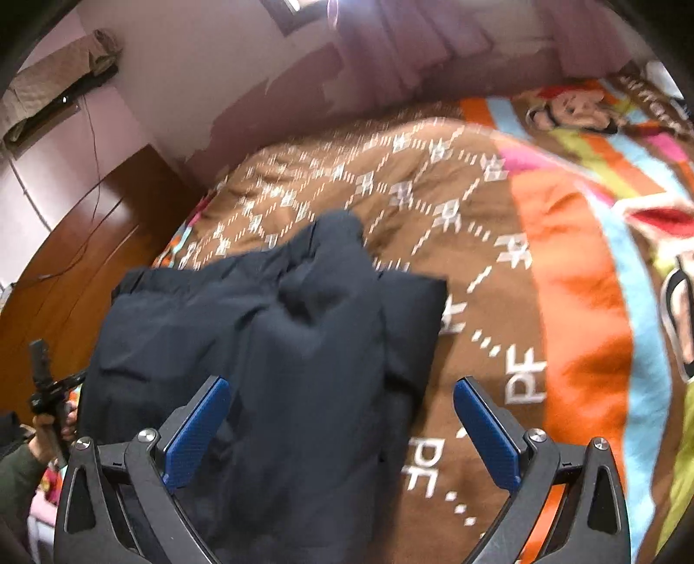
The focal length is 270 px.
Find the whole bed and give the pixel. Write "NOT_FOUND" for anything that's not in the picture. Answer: (564, 243)
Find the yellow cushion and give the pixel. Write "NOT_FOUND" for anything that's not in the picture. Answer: NOT_FOUND
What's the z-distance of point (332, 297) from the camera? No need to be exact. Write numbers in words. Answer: Fifteen centimetres
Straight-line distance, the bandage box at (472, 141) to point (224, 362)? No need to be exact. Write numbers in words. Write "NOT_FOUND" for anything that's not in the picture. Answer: NOT_FOUND
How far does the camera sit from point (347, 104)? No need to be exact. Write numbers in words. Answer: Seventy-seven centimetres
